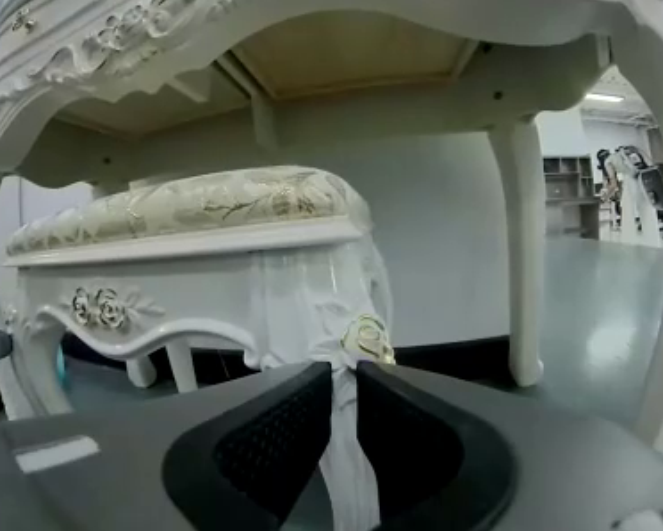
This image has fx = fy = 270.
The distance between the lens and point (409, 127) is 420 mm.
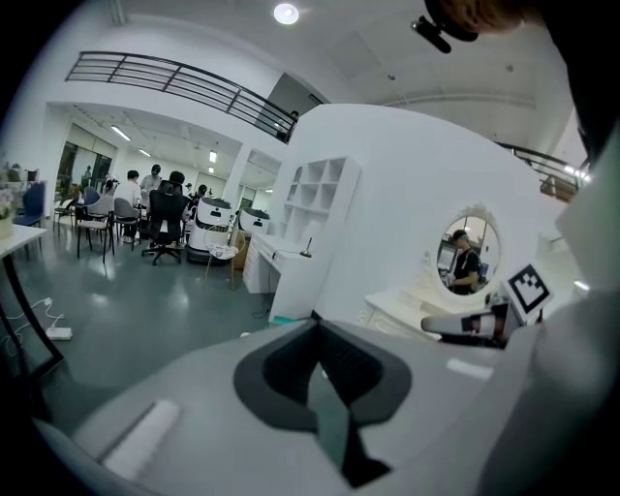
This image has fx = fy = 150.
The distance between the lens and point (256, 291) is 1753 mm.
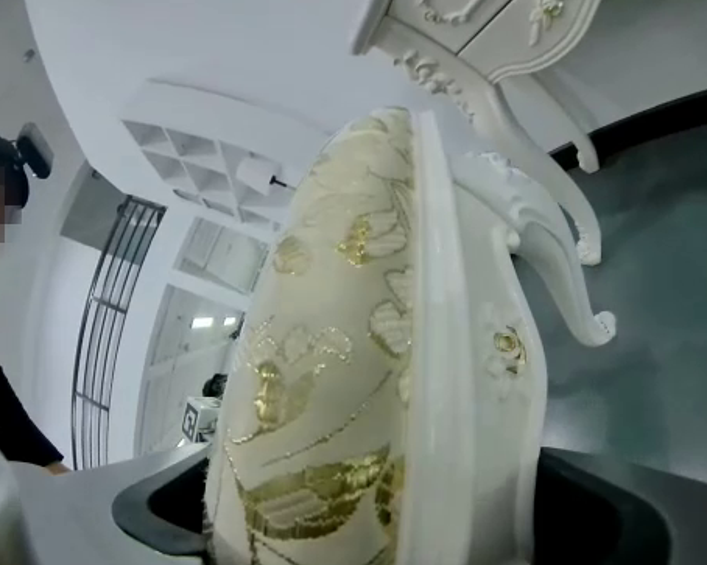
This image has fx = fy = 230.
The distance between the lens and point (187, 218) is 2832 mm.
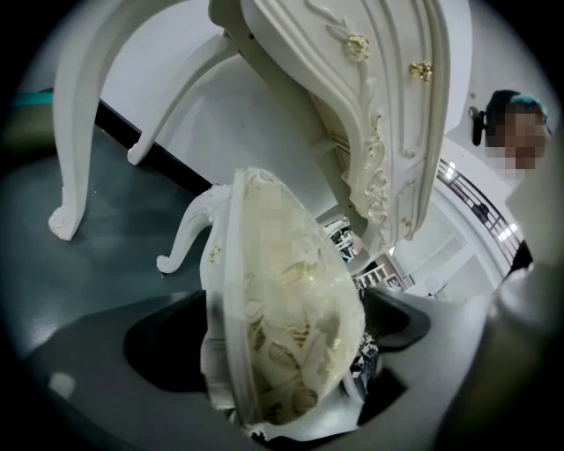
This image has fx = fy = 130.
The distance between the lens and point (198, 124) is 360 mm.
